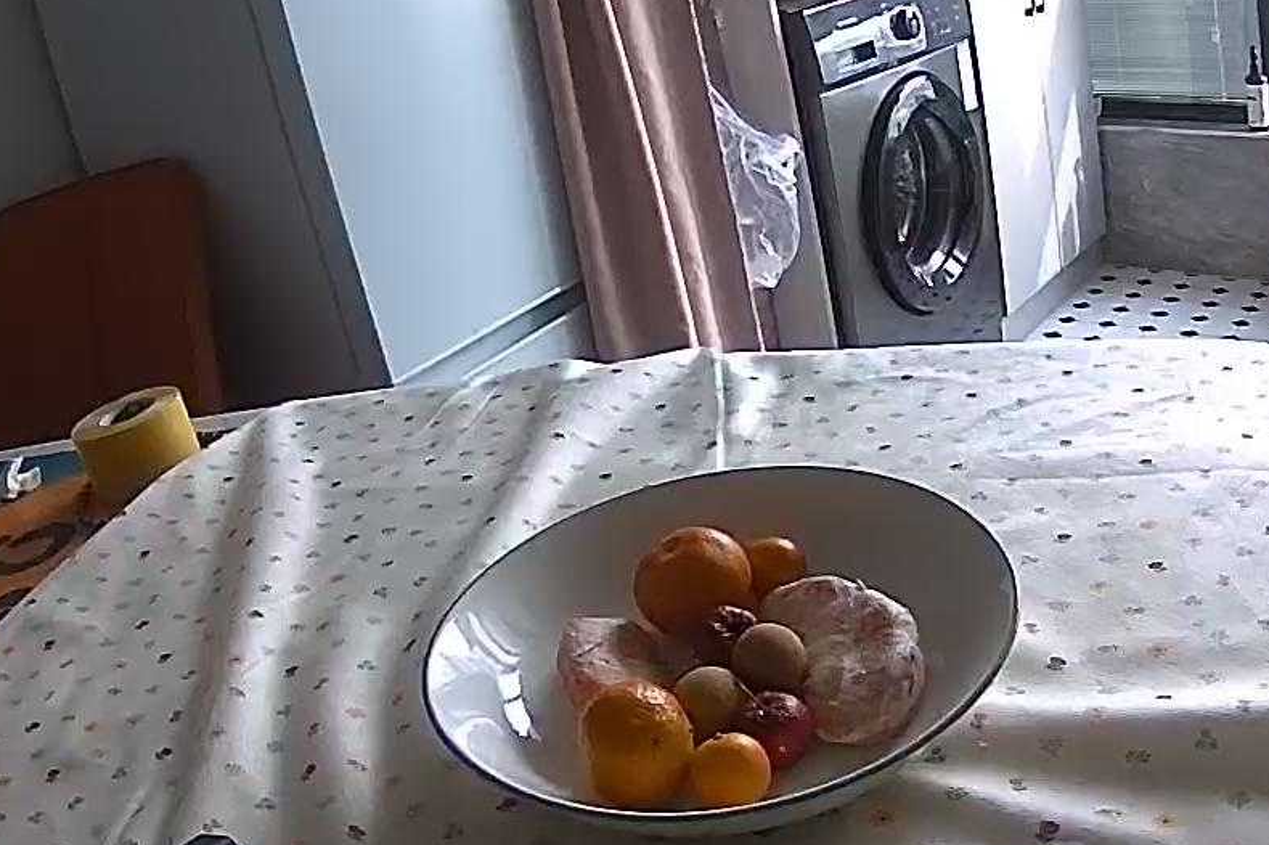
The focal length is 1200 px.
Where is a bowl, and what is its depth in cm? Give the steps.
Location: (497, 701)
Edges: (428, 708), (1015, 598)
Size in the image = √((1015 - 428)² + (708 - 598)²) = 597 px
Real size ≈ 19.8 cm
Depth = focal length × real size / size in the image = 1200 × 19.8 / 597 = 39.8 cm
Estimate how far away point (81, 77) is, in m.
1.325
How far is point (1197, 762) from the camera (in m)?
0.339
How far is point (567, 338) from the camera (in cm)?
146.4
